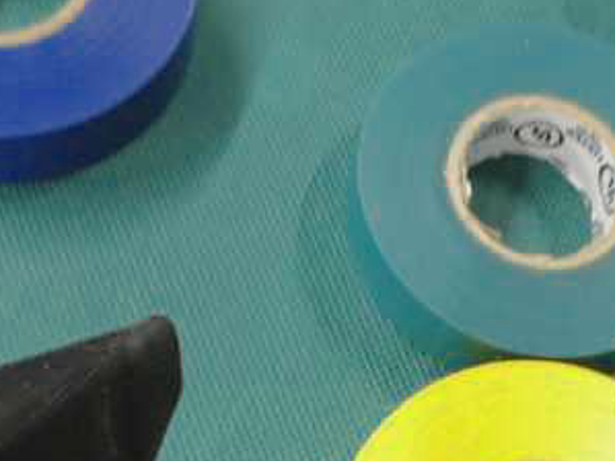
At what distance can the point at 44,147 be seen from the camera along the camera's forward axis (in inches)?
9.81

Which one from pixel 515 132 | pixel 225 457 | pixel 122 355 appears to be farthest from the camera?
pixel 515 132

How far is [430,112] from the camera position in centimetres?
25.7

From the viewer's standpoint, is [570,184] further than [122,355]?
Yes

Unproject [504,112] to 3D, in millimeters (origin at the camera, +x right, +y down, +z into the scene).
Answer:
(38, -23, 260)

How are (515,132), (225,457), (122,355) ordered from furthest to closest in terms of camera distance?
(515,132) → (225,457) → (122,355)

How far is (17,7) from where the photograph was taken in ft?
0.897

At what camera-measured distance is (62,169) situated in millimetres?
258

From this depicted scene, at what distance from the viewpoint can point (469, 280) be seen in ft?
0.793

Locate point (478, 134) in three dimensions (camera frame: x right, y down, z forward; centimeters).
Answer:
(3.3, -1.9, 26.0)

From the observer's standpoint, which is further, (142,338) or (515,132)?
(515,132)

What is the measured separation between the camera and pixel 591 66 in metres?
0.266

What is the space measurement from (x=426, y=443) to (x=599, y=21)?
11.4 centimetres

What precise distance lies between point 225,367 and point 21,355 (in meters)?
0.037

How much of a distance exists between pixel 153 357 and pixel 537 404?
98mm

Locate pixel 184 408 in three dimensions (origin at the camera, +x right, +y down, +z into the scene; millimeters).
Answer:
(-22, 32, 244)

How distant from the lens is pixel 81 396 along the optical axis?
0.126 metres

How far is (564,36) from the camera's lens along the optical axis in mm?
269

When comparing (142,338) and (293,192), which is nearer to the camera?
(142,338)

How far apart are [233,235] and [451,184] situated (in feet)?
0.143

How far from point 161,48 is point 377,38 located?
0.168 ft

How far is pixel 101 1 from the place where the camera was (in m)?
0.257
